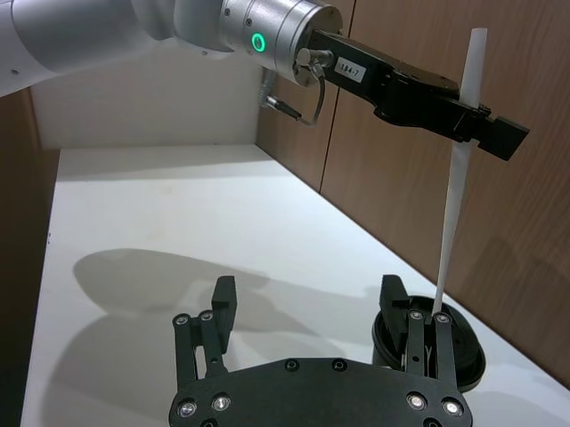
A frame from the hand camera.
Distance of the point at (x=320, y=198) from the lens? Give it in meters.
0.714 m
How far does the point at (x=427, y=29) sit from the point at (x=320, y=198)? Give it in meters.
0.347 m
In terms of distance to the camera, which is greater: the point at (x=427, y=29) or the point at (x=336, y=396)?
The point at (x=427, y=29)
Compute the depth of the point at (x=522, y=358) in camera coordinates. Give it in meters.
0.412 m
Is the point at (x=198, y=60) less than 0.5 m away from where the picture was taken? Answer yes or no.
No
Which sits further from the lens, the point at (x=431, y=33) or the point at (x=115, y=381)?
The point at (x=431, y=33)
